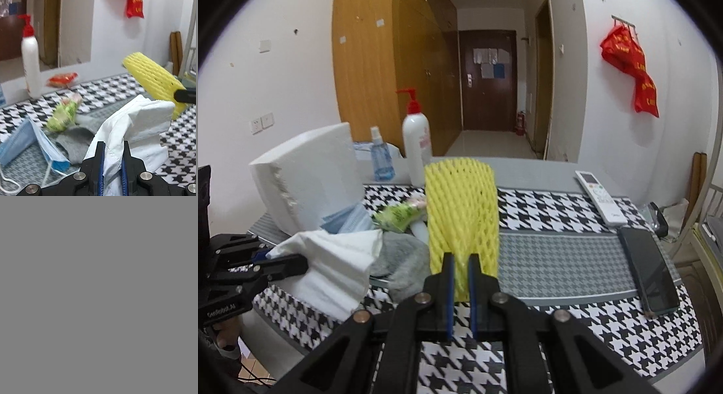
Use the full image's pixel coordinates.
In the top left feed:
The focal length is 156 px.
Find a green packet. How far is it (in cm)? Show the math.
Pixel: (62, 114)
Edges: (55, 107), (75, 120)
Size in the image = sqrt((75 - 55)^2 + (120 - 107)^2) = 24 px
Actual size: about 4.0 cm
Distance = focal length * actual size / size in the image = 156 * 4.0 / 24 = 26.0 cm
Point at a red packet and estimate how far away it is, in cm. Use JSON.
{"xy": [62, 80], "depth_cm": 40.1}
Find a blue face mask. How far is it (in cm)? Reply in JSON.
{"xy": [17, 141], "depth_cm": 19.8}
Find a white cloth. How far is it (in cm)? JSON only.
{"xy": [144, 116], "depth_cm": 13.2}
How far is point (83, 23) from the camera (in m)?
1.384
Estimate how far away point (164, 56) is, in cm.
221.4
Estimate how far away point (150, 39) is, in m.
1.833
